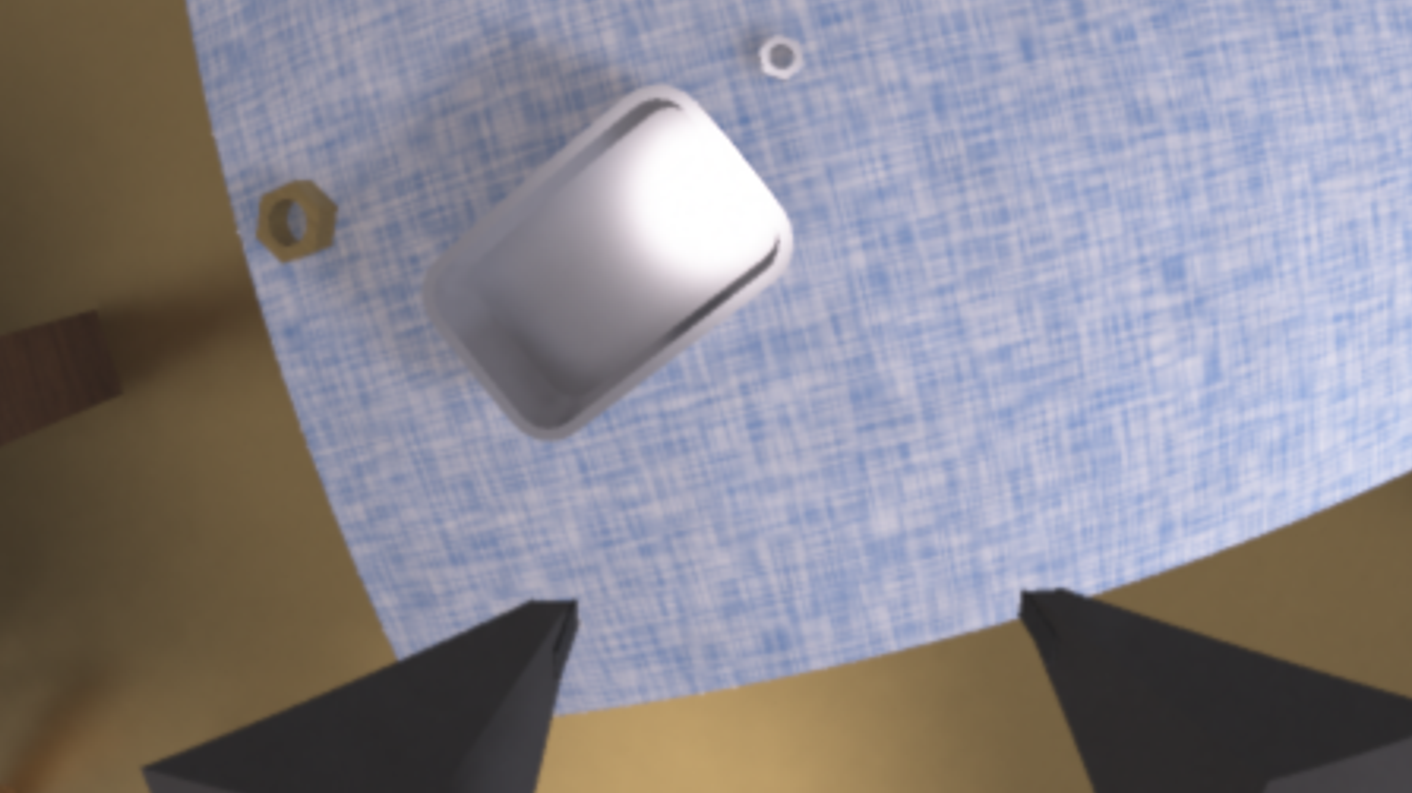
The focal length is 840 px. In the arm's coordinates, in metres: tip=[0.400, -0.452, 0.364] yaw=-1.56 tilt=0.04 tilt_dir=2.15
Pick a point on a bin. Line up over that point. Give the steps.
Bin: pixel (608, 263)
Where the gripper would land: (774, 307)
Gap right in the image ≈ -0.082 m
Gap up in the image ≈ 0.023 m
Image right, in the arm's axes = (cos(yaw), sin(yaw)) = (cos(-1.56), sin(-1.56)) = (0.011, -1.000)
Image up, in the arm's axes = (-sin(yaw), cos(yaw)) = (1.000, 0.011)
Move = gap right · image right + gap up · image up = -0.082 · (0.011, -1.000) + 0.023 · (1.000, 0.011) = (0.022, 0.082) m
Goal = tip + move = (0.400, -0.452) + (0.022, 0.082) = (0.422, -0.370) m
Length of the move = √(0.022² + 0.082²) = 0.085 m
Already lined up (within 0.02 m)? 0.085 ≥ 0.02, so no
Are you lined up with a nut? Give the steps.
Nut: pixel (781, 42)
Where the gripper would land: (774, 307)
Gap right in the image ≈ 0.004 m
Gap up in the image ≈ 0.129 m
Image right, in the arm's axes = (cos(yaw), sin(yaw)) = (cos(-1.56), sin(-1.56)) = (0.011, -1.000)
Image up, in the arm's axes = (-sin(yaw), cos(yaw)) = (1.000, 0.011)
Move = gap right · image right + gap up · image up = 0.004 · (0.011, -1.000) + 0.129 · (1.000, 0.011) = (0.129, -0.003) m
Goal = tip + move = (0.400, -0.452) + (0.129, -0.003) = (0.529, -0.455) m
Length of the move = √(0.129² + (-0.003)²) = 0.129 m
Lined up (within 0.02 m)? 0.129 ≥ 0.02, so no
